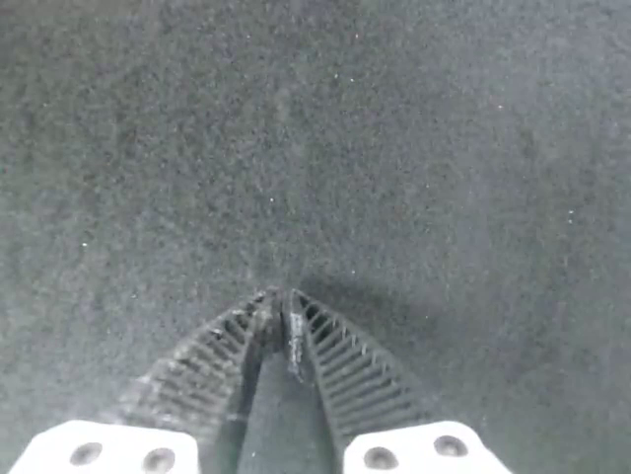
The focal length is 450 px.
Looking through the camera, the point at column 163, row 188 is about 138 millimeters away.
The camera sees the point at column 457, row 151 at a depth of 145 millimeters.
The point at column 421, row 41 lies at roughly 145 millimeters from the camera.
